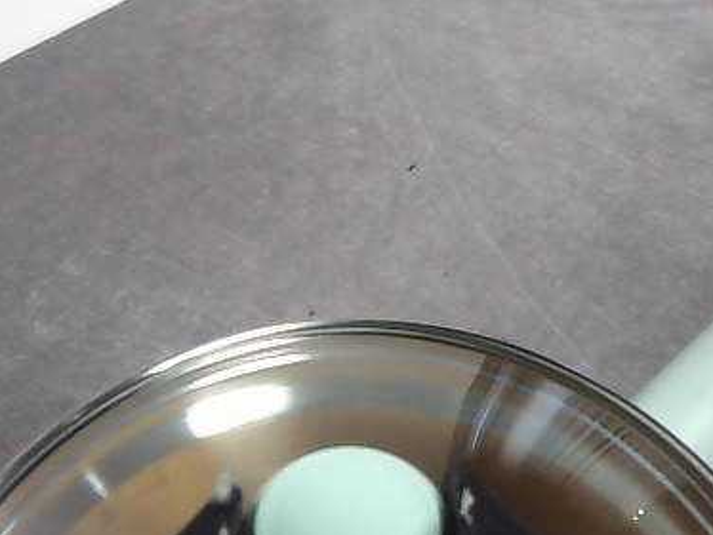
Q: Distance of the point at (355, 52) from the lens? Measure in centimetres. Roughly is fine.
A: Approximately 59cm
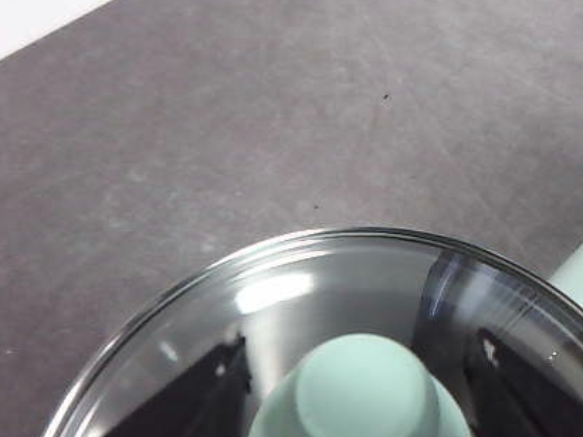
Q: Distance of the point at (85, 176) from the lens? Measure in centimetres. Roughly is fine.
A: Approximately 46cm
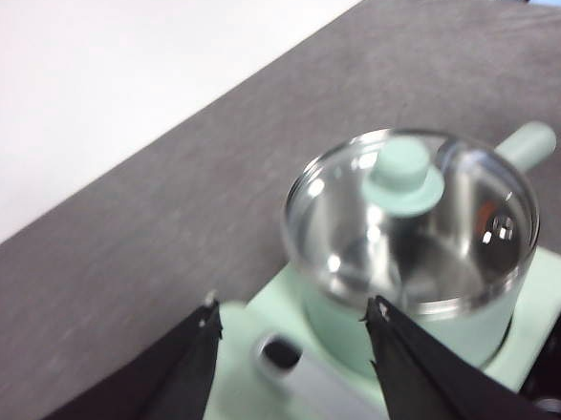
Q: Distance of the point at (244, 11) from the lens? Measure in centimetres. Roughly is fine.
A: Approximately 71cm
